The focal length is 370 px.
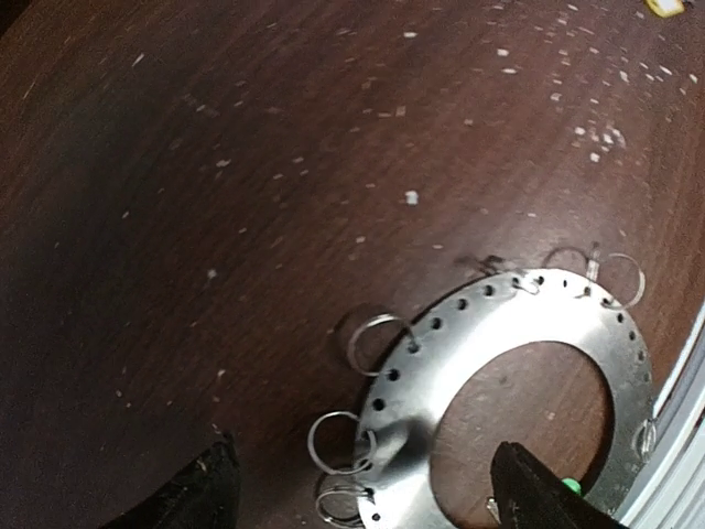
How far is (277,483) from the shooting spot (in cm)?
12.0

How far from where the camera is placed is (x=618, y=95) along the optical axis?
14.0cm

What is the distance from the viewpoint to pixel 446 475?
0.411ft

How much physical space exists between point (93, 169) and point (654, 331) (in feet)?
0.84

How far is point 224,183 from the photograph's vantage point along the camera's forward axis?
12.3cm

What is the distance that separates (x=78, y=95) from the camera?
118mm

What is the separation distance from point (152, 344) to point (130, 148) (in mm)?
76

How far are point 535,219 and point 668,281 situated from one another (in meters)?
0.09

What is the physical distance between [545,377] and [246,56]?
0.17 meters

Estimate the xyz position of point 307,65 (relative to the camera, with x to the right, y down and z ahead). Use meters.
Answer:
(-0.021, -0.081, 0.127)

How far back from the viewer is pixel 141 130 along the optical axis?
12.1cm

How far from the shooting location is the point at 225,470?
0.277ft

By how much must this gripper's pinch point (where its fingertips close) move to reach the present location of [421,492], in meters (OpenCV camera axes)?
(0.021, 0.028, 0.027)

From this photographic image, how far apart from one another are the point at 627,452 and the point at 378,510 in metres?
0.12

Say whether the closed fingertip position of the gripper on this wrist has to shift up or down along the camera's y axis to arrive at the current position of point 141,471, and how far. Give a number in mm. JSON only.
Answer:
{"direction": "down", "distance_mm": 25}

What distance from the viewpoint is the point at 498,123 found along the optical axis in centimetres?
13.2

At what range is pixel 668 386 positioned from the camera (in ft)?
0.45

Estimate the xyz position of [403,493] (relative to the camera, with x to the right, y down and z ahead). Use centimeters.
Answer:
(1.5, 8.0, 12.0)

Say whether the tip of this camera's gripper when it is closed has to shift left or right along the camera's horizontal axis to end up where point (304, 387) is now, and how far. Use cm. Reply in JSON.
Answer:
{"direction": "left", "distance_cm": 2.1}

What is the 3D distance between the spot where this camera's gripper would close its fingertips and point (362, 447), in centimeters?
2.7

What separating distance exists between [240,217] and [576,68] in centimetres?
16.5

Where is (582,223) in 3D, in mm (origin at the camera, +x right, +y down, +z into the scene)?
(90, -22, 134)
